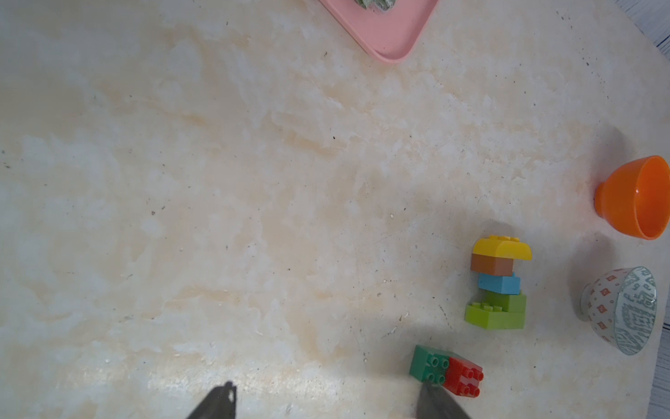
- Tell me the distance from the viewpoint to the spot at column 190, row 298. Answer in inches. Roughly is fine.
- 9 inches
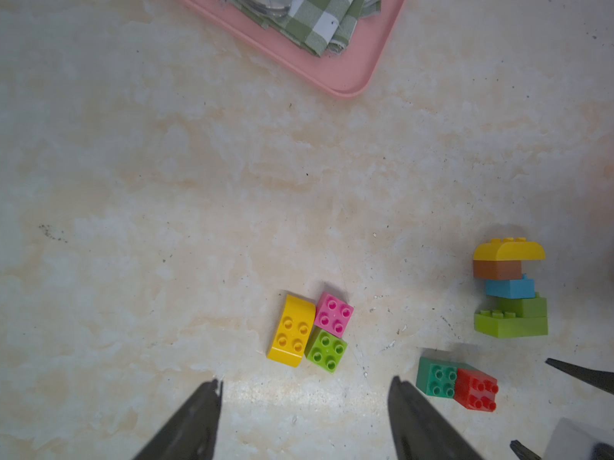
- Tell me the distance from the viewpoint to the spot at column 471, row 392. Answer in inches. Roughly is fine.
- 10 inches
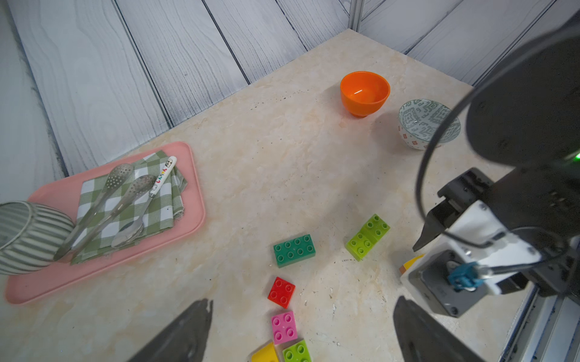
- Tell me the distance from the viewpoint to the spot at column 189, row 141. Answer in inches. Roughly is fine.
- 18 inches
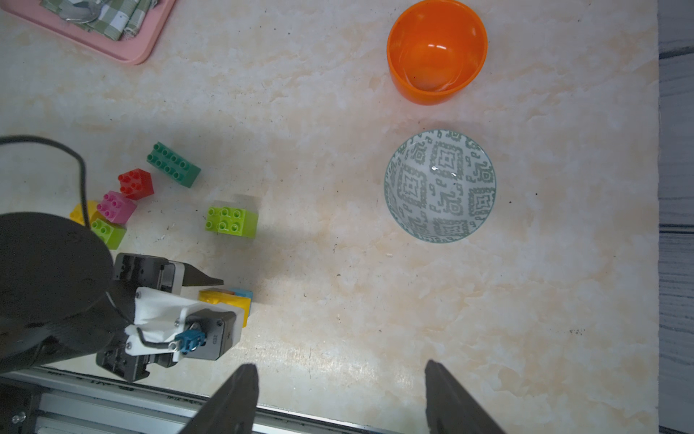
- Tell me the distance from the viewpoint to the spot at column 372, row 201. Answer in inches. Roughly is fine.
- 13 inches
